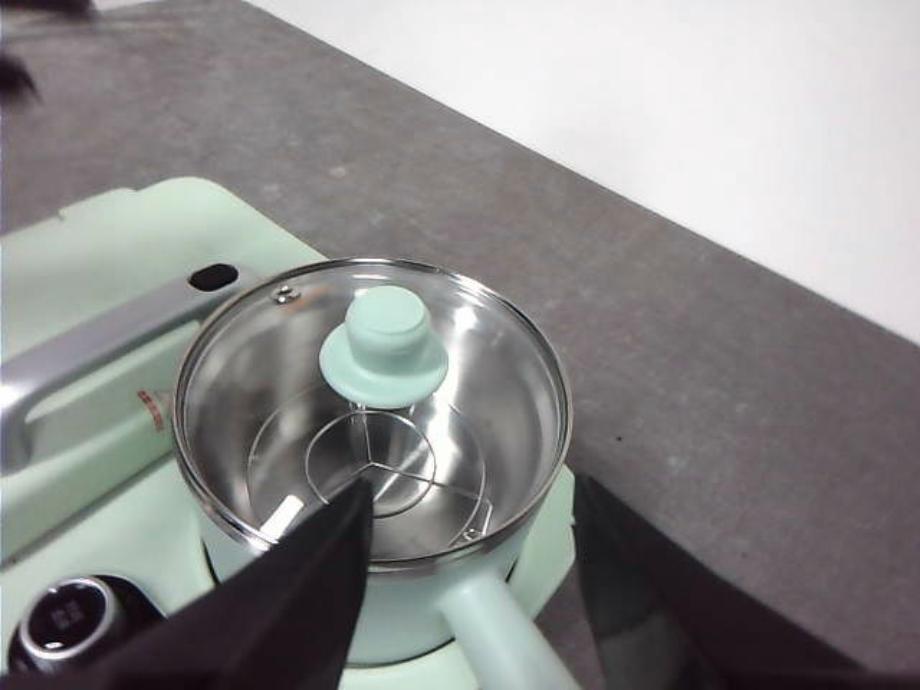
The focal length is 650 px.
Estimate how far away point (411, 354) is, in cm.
23.6
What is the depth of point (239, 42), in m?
0.801
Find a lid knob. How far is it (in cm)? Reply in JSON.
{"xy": [384, 358], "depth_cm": 23.4}
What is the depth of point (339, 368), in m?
0.242
